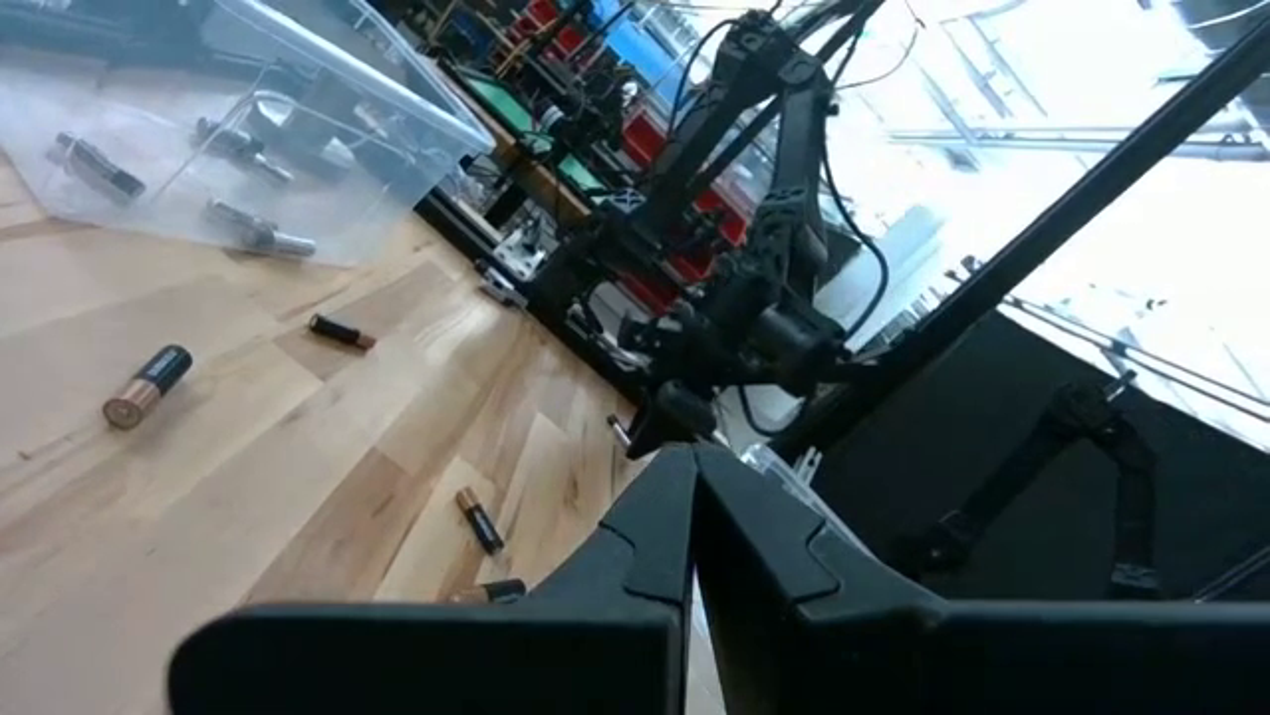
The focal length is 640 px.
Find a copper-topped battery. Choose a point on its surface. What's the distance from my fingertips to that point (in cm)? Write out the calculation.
Where the fingertips would meet: at (699, 475), depth ≈ 11.0 cm
Copper-topped battery: at (149, 388), depth ≈ 27.3 cm
Ahead = object depth - fingertip depth = 27.3 - 11.0 = 16.3 cm
Right of the fingertips ≈ -22.0 cm
Down from the fingertips ≈ -0.8 cm
Straight-line distance = sqrt(ahead^2 + right^2 + down^2) = sqrt(16.3^2 + (-22.0)^2 + (-0.8)^2) = 27.4 cm
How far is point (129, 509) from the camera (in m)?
0.243
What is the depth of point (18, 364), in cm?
25.3
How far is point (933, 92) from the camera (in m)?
4.966
